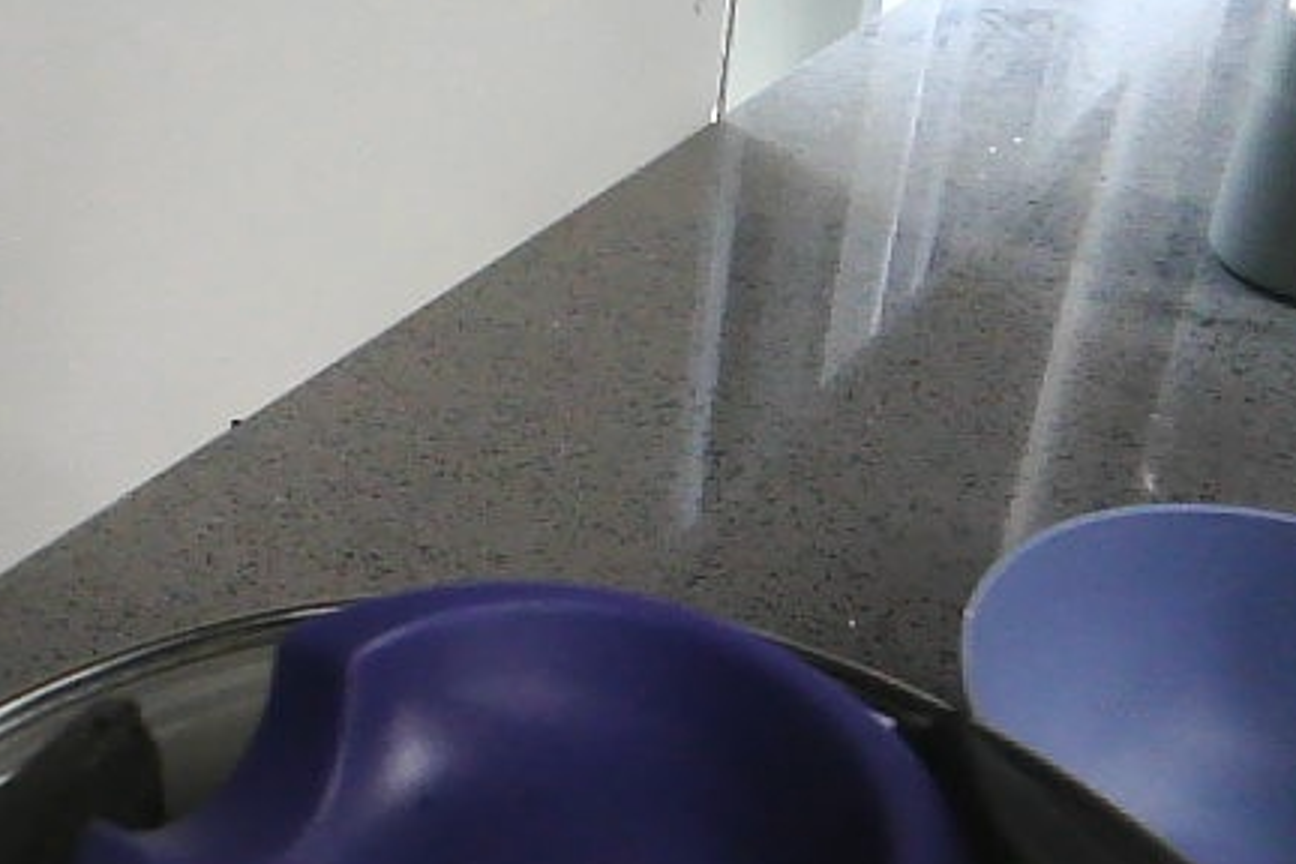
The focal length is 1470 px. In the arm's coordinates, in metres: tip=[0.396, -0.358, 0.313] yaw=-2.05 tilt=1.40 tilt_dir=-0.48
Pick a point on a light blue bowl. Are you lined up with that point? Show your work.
Light blue bowl: at (1261, 679)
Spot straight below the gripper: (521, 813)
Error right in the picture: about 0.187 m
Error up in the picture: about 0.198 m
Picture right, in the arm's axes = (cos(yaw), sin(yaw)) = (cos(-2.05), sin(-2.05)) = (-0.461, -0.887)
Picture up, in the arm's axes = (-sin(yaw), cos(yaw)) = (0.887, -0.461)
Move = error right * picture right + error up * picture up = 0.187 * (-0.461, -0.887) + 0.198 * (0.887, -0.461) = (0.089, -0.257) m
Goal = tip + move = (0.396, -0.358) + (0.089, -0.257) = (0.485, -0.615) m
Length of the move = sqrt(0.089^2 + (-0.257)^2) = 0.272 m
Lined up (within 0.02 m)? 0.272 >= 0.02, so no
